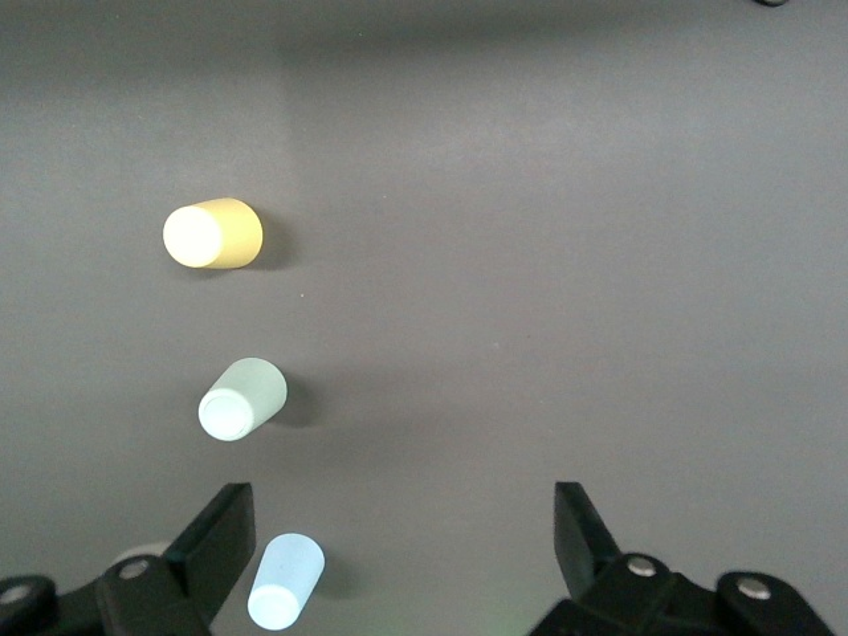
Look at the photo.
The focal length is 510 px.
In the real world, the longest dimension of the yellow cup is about 9.9 cm.
